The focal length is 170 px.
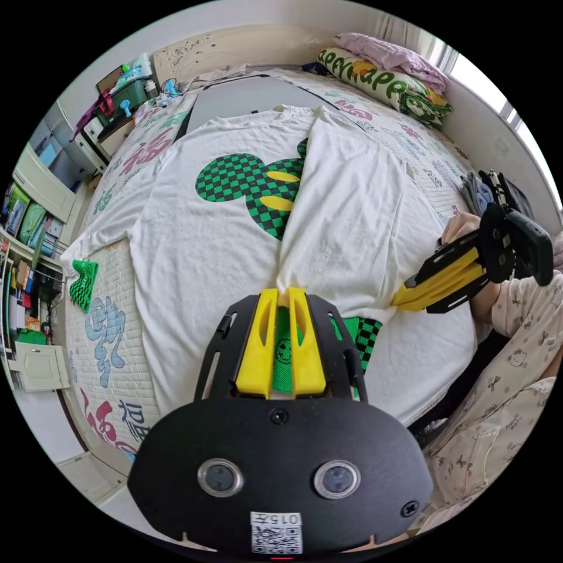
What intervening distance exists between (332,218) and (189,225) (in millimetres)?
261

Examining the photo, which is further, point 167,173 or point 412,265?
point 167,173

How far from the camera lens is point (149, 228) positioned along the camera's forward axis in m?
0.28

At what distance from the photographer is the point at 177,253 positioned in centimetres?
25.8

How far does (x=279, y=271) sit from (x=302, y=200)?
0.432 ft

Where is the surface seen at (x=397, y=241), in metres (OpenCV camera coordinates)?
(0.221, -0.088, 0.266)

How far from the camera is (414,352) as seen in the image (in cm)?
22.2

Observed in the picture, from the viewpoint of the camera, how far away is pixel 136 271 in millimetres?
255

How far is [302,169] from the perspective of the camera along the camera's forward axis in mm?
296

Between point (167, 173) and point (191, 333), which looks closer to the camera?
point (191, 333)

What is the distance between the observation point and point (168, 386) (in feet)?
0.70

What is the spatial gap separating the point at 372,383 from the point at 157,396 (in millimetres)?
380

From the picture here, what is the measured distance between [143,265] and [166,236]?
7.7cm

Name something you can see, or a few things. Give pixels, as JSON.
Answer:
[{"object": "pillow", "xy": [380, 79]}]

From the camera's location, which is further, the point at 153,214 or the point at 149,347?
the point at 153,214

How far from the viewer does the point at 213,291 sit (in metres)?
0.24

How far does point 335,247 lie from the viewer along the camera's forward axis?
251 millimetres

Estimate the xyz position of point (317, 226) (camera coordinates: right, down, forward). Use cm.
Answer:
(5.6, -9.9, 25.3)
